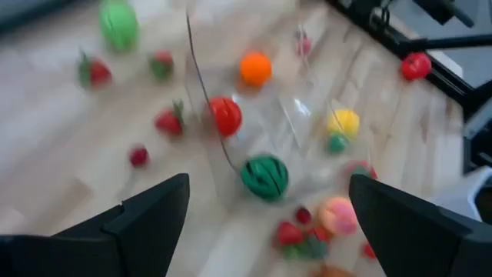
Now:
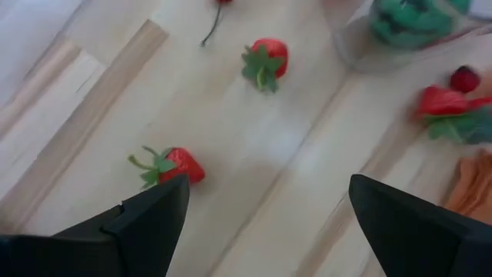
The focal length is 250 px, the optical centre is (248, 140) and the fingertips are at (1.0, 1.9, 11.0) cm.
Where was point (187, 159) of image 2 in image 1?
out of view
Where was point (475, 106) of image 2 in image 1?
[307, 236]
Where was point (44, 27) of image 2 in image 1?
out of view
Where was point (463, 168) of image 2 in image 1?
out of view
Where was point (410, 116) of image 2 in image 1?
[272, 242]
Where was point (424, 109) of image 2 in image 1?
[279, 238]
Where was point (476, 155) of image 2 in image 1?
[319, 268]
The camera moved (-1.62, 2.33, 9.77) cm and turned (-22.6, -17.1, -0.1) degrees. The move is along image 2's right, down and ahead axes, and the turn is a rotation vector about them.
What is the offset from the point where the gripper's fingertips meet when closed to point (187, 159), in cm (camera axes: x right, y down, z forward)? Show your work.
In image 1: out of view, so can't triangulate
Estimated depth ≈ 18.8 cm
Right of the camera = (x - centre x) * depth / focal length = (187 - 248) * 18.8 / 250 = -4.6 cm
Down from the camera = (y - centre y) * depth / focal length = (159 - 140) * 18.8 / 250 = 1.4 cm
Offset = (right, down, depth) - fingertips = (-4.6, 1.4, 18.8) - (1.0, 1.9, 11.0) = (-5.6, -0.5, 7.8) cm
Between the fingers? no
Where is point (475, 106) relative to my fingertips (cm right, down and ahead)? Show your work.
In image 1: (307, 236)
Lens distortion: small
Without the rotation = (307, 236) rotated by (22.6, 17.1, 0.1) degrees = (387, 138)
Parallax in x = 387 - 475 = -88 px
Pixels from centre = 387 - 248 = 139 px
Depth = (focal length * move right - pixels from centre * move ahead) / parallax = (250 * (-1.62) - 139 * 9.77) / (-88) = (-405 - 1358.03) / (-88) = -1763.03 / (-88) = 20.0 cm
Right of the camera ≈ 18.5 cm
Down from the camera ≈ -2.8 cm
Offset = (right, down, depth) - fingertips = (18.5, -2.8, 20.0) - (1.0, 1.9, 11.0) = (17.5, -4.7, 9.0) cm
Between the fingers? no
